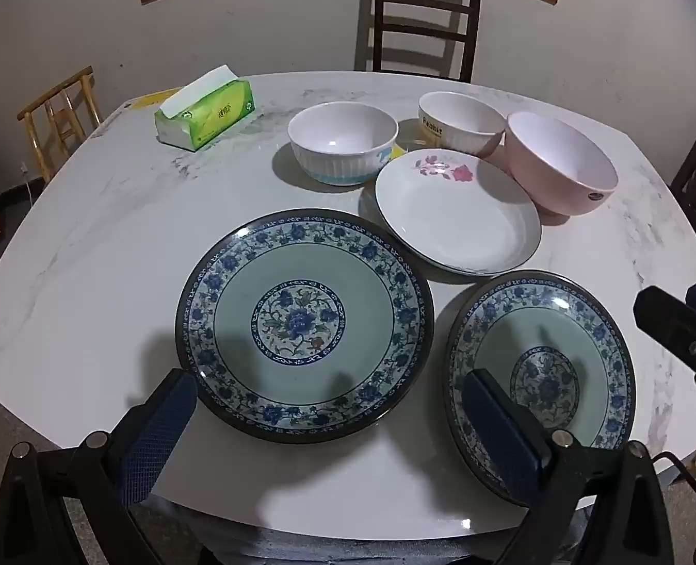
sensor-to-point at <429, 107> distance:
14.0 in
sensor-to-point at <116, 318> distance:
9.7 in
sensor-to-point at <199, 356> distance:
8.4 in
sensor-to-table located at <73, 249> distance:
11.6 in
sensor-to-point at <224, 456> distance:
7.5 in
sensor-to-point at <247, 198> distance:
12.9 in
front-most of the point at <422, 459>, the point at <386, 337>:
The point at <422, 459>
